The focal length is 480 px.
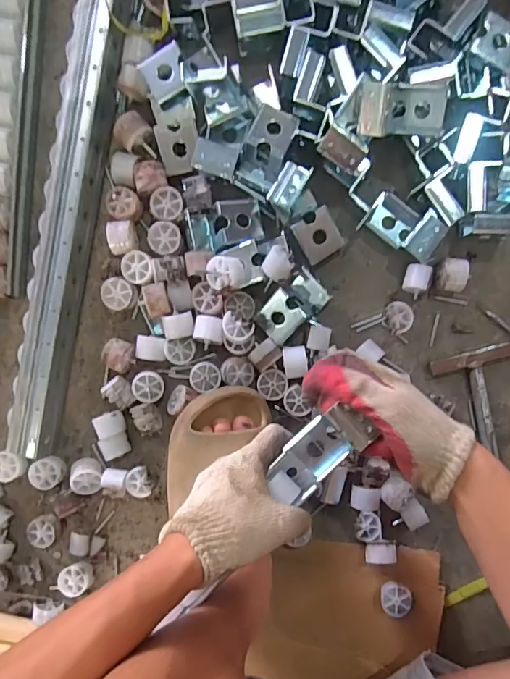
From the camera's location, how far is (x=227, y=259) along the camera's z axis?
523mm

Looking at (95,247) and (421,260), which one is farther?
(95,247)

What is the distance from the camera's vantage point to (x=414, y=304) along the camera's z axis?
1.805 ft

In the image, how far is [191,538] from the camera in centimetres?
32.3

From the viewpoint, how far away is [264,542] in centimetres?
34.1

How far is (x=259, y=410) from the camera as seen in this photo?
0.515 meters

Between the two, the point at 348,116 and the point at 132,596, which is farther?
the point at 348,116

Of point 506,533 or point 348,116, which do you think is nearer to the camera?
point 506,533

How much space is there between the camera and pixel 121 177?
565 millimetres

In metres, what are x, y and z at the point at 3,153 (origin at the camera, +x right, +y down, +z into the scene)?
(-0.263, -0.190, 0.547)

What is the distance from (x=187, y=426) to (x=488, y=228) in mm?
383

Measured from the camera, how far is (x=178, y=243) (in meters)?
0.547

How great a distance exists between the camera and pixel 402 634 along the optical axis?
0.510 metres

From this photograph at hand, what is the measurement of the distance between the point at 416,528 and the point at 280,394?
22.1 cm

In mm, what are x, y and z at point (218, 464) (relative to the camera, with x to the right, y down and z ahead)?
(-30, 107, 393)

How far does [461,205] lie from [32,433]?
0.531 meters

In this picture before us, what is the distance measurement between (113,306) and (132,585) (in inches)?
12.93

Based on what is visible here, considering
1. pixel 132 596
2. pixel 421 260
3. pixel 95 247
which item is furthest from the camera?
pixel 95 247

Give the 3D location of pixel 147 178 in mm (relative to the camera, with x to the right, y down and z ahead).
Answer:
(-112, -167, 540)

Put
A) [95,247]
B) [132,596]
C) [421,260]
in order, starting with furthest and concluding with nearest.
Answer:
[95,247] > [421,260] > [132,596]

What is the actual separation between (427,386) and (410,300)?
0.103m

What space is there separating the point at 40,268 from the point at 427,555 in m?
0.547

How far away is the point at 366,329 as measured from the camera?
1.798ft
